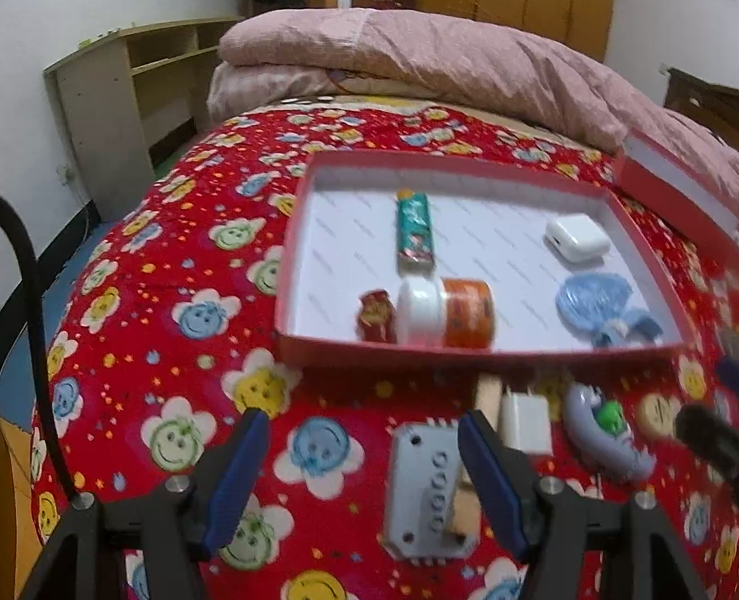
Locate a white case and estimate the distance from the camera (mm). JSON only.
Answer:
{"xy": [577, 236], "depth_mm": 230}

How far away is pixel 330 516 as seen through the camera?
13.0cm

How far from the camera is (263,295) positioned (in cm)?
19.7

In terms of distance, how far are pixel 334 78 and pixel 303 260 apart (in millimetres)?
580

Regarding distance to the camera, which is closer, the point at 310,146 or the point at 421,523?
the point at 421,523

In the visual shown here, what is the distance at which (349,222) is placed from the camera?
245 mm

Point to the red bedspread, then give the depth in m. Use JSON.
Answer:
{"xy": [161, 334], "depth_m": 0.176}

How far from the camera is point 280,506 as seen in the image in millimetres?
130

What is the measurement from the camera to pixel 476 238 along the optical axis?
245mm

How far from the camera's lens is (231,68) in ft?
2.011

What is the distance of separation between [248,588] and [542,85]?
87.0 centimetres

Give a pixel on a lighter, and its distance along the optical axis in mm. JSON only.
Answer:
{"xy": [414, 228], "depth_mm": 229}

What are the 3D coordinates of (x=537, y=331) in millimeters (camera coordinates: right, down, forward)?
(104, 18, 196)

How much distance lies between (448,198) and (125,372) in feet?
0.871

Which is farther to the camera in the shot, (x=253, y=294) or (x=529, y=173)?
(x=529, y=173)

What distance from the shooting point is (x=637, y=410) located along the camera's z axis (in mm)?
163

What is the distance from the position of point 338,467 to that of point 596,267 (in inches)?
9.59

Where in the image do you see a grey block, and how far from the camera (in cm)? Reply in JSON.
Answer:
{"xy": [424, 496], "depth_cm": 13.1}

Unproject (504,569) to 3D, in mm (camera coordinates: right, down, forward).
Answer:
(64, 122, 114)

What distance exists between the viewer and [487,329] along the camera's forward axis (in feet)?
0.500

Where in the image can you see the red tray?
(490,350)

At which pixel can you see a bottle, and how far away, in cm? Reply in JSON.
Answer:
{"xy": [447, 313], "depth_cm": 15.2}

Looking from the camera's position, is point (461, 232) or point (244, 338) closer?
point (244, 338)
